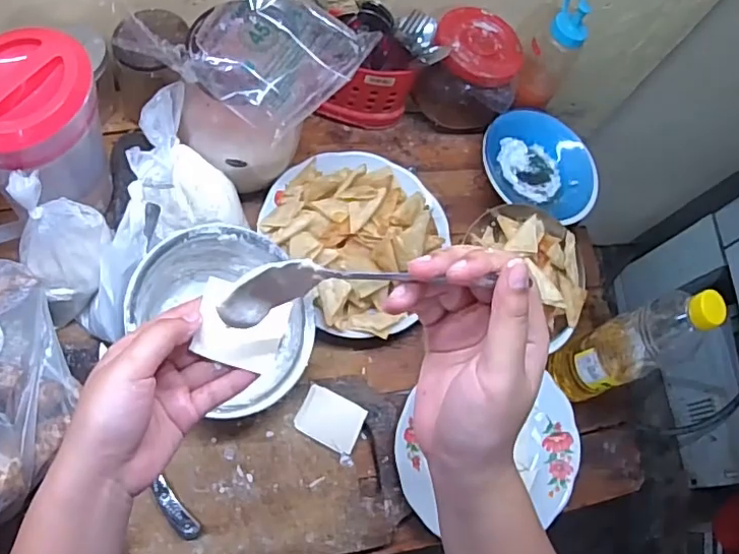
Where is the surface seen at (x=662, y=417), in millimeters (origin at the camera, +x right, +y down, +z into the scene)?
(855, 386, 1633)

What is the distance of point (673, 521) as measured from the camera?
1.591 m

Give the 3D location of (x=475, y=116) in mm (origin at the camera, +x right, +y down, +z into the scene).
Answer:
(134, -198, 752)

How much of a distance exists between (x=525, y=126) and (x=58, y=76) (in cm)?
54.7

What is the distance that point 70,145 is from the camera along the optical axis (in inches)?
19.17

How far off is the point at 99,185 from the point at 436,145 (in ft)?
1.362

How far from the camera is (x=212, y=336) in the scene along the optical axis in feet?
1.241

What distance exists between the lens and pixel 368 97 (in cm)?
72.3

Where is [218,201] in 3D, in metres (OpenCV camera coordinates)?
(-0.148, -0.075, 0.605)

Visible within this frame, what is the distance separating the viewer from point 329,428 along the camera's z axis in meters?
0.614

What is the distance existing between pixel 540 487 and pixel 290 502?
27.3 centimetres

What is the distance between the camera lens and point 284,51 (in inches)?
20.43

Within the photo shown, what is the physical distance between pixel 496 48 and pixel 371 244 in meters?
0.278

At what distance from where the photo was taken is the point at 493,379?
29.5 centimetres

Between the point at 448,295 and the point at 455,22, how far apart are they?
1.528ft

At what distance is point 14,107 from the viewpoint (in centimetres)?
43.9

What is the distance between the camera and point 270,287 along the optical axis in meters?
0.326
